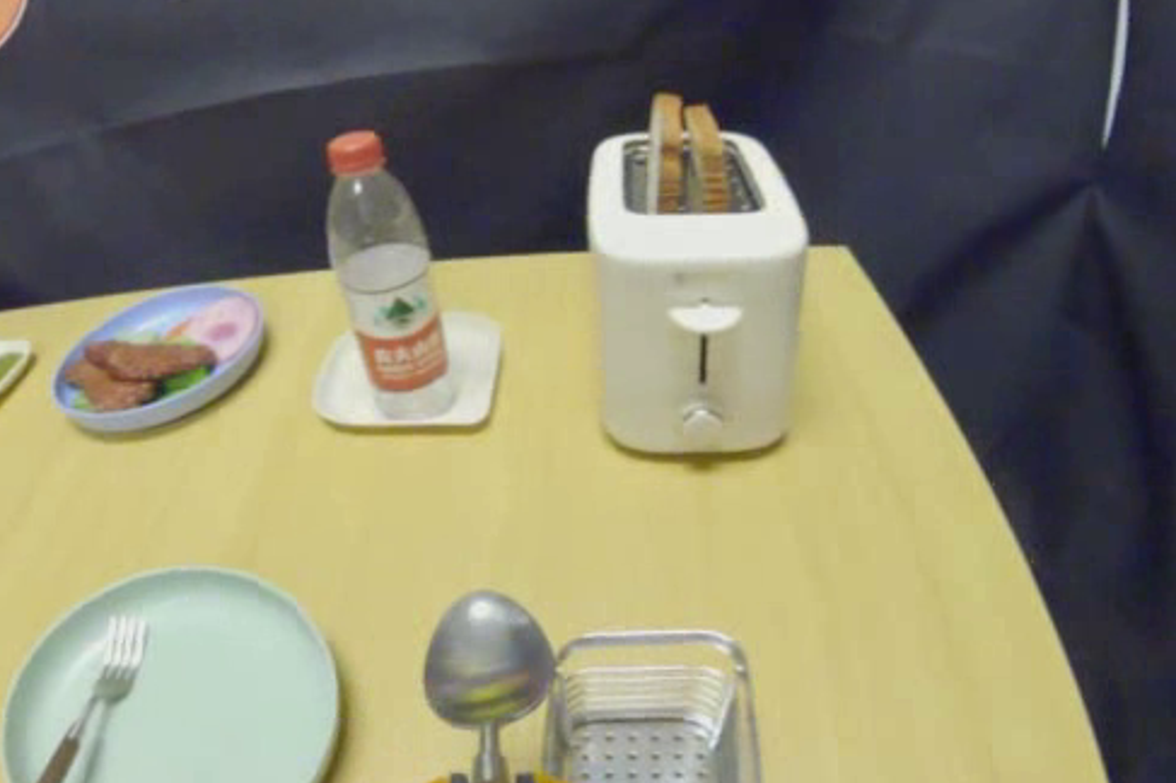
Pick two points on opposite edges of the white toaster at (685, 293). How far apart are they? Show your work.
Actual size ≈ 11.0 cm
Edge pixels: (597, 293), (800, 293)
Size in the image = 800 - 597 = 203 px
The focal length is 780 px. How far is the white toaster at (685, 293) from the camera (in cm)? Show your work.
Depth = focal length * actual size / size in the image = 780 * 11.0 / 203 = 42.3 cm
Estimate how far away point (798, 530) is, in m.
0.439
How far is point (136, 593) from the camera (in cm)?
42.7
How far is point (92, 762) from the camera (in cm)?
34.9
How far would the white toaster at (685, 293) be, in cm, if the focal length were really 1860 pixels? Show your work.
Depth = focal length * actual size / size in the image = 1860 * 11.0 / 203 = 100.8 cm
